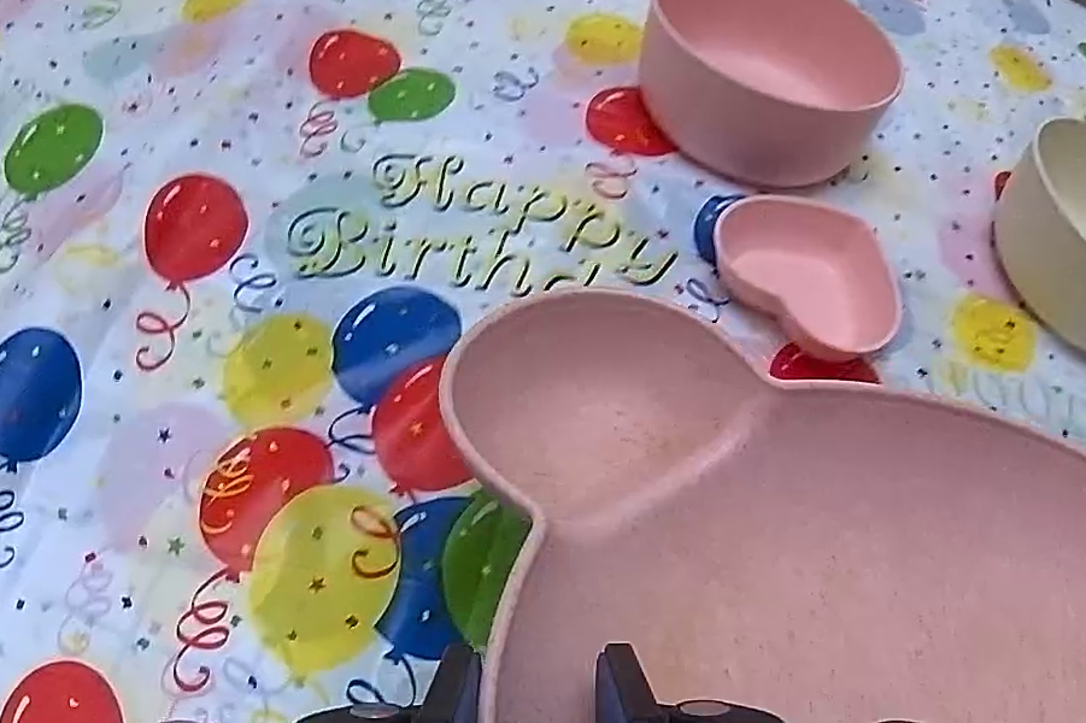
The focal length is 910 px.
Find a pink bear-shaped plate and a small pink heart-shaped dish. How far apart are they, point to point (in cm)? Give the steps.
Pink bear-shaped plate: at (839, 559), depth ≈ 18.5 cm
Small pink heart-shaped dish: at (799, 259), depth ≈ 34.1 cm
Offset across the image ≈ 10.6 cm
Depth offset = 34.1 - 18.5 = 15.6 cm
Straight-line distance = √(offset across the image² + depth offset²) = √(10.6² + 15.6²) = 18.9 cm
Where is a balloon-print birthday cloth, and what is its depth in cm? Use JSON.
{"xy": [29, 309], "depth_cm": 27.0}
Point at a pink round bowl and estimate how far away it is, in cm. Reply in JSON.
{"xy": [759, 101], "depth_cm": 31.4}
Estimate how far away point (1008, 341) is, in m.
0.342
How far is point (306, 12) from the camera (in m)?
0.378
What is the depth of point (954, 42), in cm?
46.1
